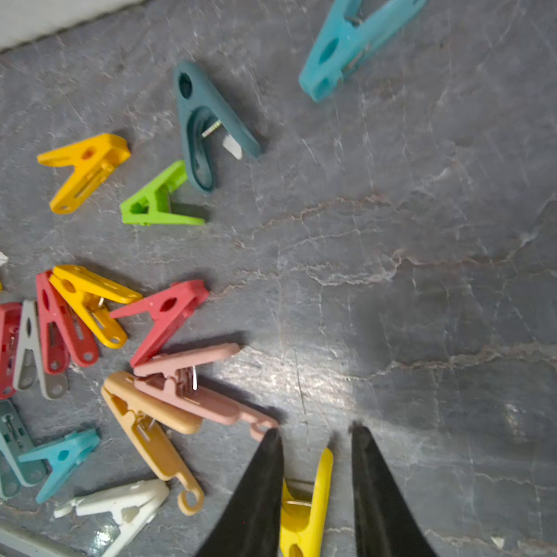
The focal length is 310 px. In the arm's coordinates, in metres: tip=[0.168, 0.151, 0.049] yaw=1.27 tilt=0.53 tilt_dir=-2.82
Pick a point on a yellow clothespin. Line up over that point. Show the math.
Yellow clothespin: at (313, 507)
Spot straight below the gripper: (345, 389)
Error right in the image ~ -0.010 m
Error up in the image ~ -0.044 m
Image right, in the arm's axes = (cos(yaw), sin(yaw)) = (cos(1.27), sin(1.27)) = (0.296, 0.955)
Image up, in the arm's axes = (-sin(yaw), cos(yaw)) = (-0.955, 0.296)
Move = error right * image right + error up * image up = -0.010 * (0.296, 0.955) + (-0.044) * (-0.955, 0.296) = (0.039, -0.023) m
Goal = tip + move = (0.168, 0.151) + (0.039, -0.023) = (0.207, 0.128) m
Length of the move = sqrt(0.039**2 + (-0.023)**2) = 0.045 m
Lined up before moving (within 0.02 m)? 0.045 >= 0.02, so no
